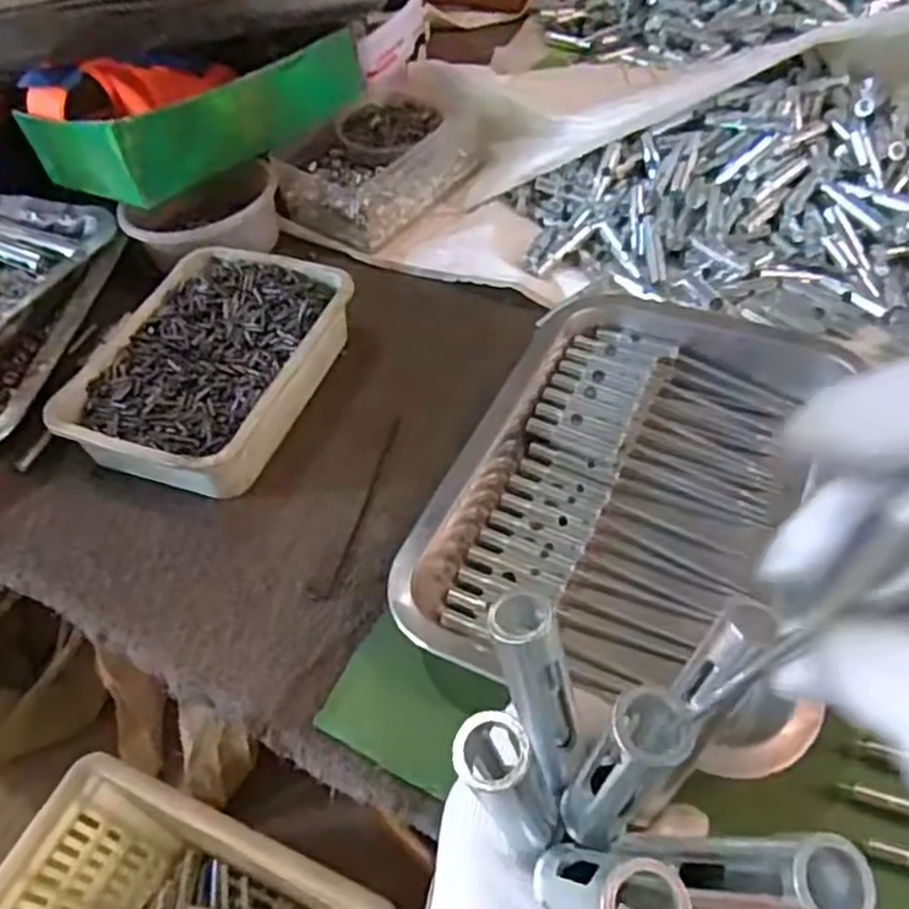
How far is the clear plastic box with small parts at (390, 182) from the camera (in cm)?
60.8
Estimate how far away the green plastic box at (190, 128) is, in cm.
59.1
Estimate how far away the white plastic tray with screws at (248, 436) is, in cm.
47.8
